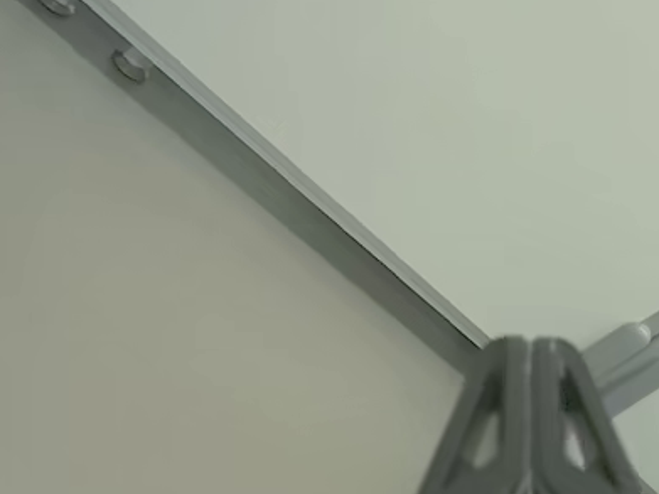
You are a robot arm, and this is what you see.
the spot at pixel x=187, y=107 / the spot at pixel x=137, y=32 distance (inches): 4
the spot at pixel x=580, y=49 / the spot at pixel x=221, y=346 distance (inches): 17
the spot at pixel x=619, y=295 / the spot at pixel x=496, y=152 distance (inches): 9
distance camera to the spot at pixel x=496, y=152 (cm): 85
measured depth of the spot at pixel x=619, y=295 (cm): 92
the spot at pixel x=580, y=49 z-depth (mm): 775
